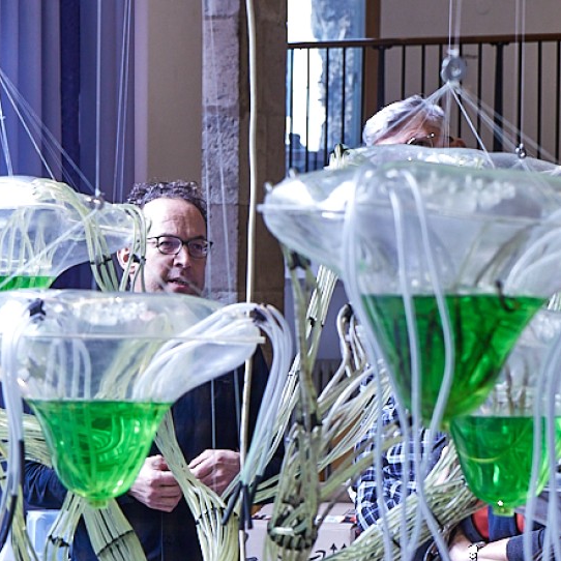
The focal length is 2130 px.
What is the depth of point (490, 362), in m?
2.634
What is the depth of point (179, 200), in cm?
465.7
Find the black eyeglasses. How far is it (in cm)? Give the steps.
Position in the image: (178, 243)
Endpoints: (149, 240), (209, 247)
Size in the image = √((209 - 149)² + (247 - 240)²) = 60 px
Real size ≈ 13.1 cm
Depth = focal length · real size / size in the image = 2130 · 13.1 / 60 = 465.1 cm
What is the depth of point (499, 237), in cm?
254.9
